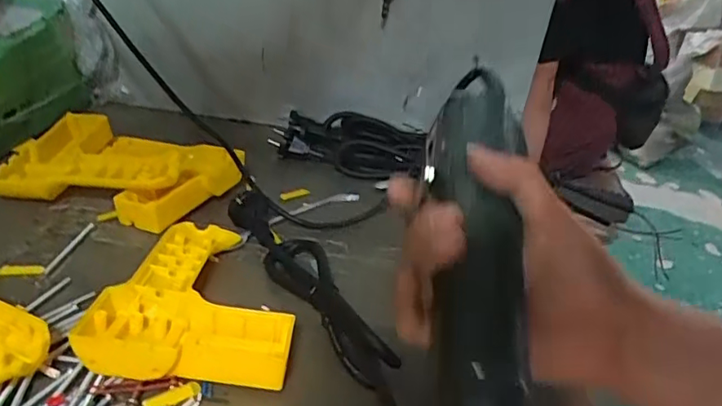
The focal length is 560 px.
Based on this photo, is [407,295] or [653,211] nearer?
[407,295]

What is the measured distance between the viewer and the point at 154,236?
1.445ft

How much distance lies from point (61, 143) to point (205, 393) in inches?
12.67

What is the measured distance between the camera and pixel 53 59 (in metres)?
0.560

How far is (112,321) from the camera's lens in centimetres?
34.0

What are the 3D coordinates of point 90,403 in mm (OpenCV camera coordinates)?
(-143, 107, 296)

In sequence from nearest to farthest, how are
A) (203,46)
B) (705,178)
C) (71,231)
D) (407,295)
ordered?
(407,295), (71,231), (203,46), (705,178)

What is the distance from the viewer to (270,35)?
26.44 inches

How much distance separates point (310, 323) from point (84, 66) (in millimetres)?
431

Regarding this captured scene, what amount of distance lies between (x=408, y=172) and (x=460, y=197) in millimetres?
320

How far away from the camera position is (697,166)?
98.22 inches

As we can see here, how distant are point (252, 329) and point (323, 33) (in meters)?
0.390

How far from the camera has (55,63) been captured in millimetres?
568

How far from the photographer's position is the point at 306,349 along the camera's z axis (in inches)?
13.70

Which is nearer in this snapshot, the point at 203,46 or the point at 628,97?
the point at 203,46

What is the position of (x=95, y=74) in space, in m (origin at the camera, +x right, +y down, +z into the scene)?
(-0.296, -0.143, 0.627)

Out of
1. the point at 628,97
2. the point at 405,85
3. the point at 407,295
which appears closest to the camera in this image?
the point at 407,295

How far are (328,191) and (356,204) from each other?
59 mm

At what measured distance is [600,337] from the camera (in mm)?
253

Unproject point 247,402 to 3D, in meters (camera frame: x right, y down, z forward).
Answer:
(-0.064, 0.112, 0.316)

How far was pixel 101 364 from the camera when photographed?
307 mm

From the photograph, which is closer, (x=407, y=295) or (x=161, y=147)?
(x=407, y=295)

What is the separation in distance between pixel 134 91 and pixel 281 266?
36.1cm
